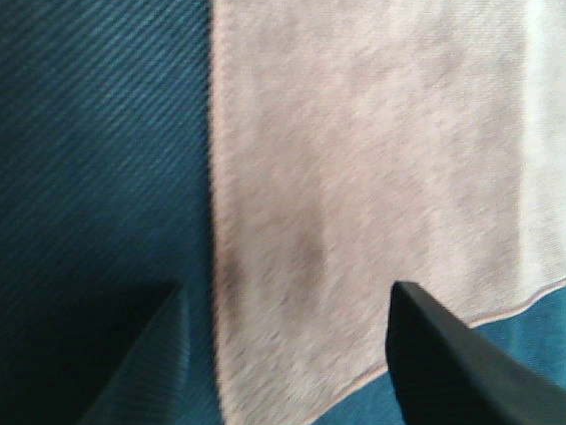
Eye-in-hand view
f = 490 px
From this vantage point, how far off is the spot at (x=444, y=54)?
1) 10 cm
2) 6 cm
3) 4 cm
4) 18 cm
4
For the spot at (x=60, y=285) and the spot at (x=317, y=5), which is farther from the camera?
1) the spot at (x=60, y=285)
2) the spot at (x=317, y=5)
2
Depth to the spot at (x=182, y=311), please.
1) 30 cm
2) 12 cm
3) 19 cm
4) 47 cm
2
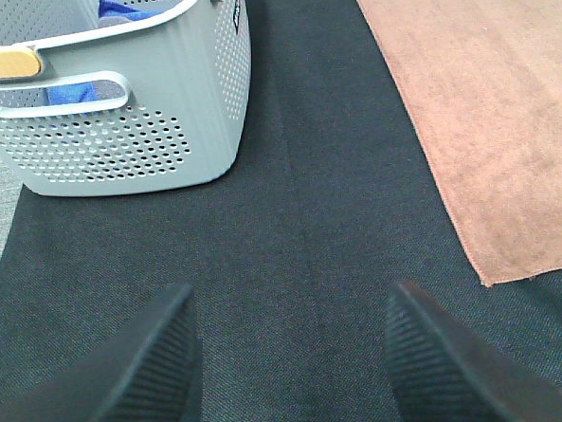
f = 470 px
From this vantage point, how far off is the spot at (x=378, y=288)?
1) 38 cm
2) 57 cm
1
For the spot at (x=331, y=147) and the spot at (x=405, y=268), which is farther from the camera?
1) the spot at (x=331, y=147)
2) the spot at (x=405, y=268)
1
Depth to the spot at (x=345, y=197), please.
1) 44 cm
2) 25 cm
1
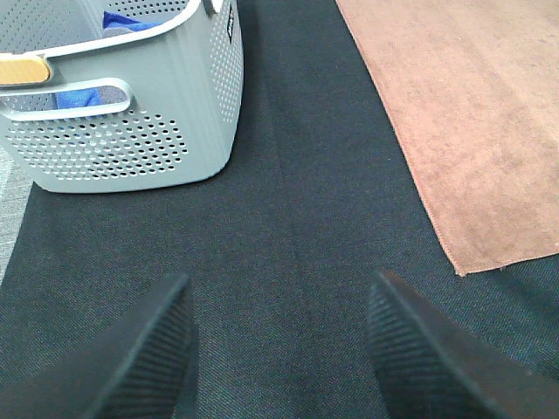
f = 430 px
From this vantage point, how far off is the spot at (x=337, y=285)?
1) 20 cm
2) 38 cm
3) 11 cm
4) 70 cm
2
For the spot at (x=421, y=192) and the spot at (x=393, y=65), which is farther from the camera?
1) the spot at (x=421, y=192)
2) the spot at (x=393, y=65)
2
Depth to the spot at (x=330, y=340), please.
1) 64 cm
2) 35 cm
2
